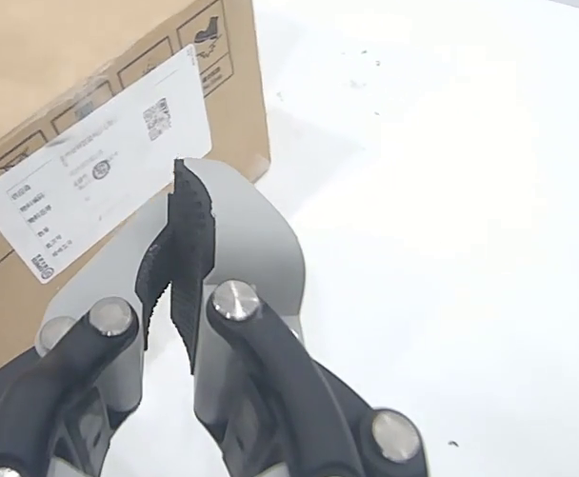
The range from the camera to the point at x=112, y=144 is 20.7 centimeters.
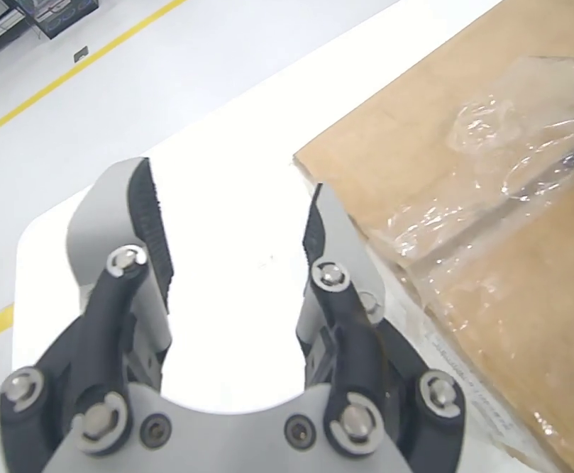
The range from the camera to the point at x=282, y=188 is 44.4 centimeters.
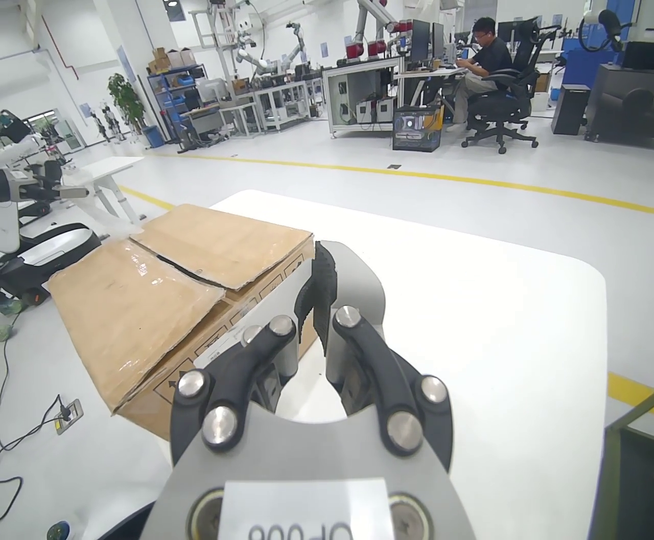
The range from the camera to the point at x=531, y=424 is 23.5 centimeters.
